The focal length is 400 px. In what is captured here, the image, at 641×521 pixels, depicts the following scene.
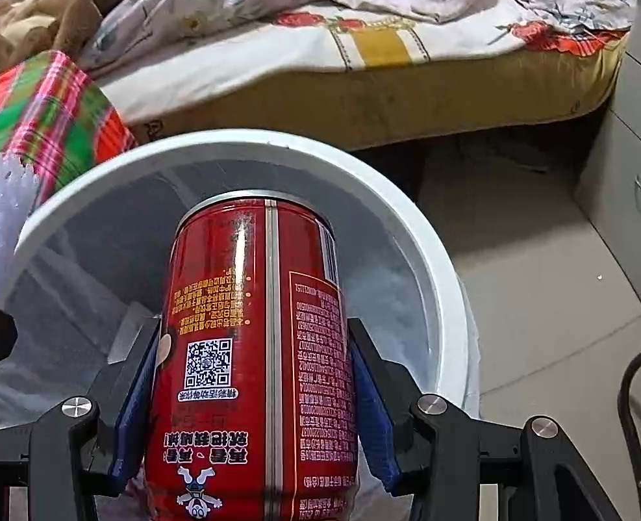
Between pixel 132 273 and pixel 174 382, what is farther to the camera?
pixel 132 273

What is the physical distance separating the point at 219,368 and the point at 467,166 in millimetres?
963

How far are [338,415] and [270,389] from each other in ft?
0.059

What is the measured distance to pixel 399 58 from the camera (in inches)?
21.41

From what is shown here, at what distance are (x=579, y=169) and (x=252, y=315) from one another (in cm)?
106.1

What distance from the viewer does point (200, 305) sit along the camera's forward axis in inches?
3.37

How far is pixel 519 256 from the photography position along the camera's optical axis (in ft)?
2.559

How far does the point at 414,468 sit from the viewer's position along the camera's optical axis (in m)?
0.068

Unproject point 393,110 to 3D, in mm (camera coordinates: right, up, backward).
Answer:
(122, 232, -592)

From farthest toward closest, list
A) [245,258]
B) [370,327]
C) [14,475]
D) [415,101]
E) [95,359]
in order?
[415,101], [95,359], [370,327], [245,258], [14,475]

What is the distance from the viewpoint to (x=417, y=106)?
1.959 feet

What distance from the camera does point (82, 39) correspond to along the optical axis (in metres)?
0.462

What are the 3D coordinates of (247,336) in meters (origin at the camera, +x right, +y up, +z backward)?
(-0.015, -0.016, -0.080)

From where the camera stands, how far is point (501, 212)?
2.770 ft

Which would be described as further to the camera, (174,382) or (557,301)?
(557,301)

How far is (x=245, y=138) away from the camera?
21.9 centimetres

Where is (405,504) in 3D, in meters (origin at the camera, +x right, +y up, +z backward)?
(0.031, -0.078, -0.110)

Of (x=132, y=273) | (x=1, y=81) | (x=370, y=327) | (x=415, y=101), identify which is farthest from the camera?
(x=415, y=101)

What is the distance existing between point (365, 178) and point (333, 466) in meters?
0.148

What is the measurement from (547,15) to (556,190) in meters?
0.423

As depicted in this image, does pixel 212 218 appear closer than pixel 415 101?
Yes

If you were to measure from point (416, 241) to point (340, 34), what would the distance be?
515 mm

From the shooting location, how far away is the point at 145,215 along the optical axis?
0.780ft
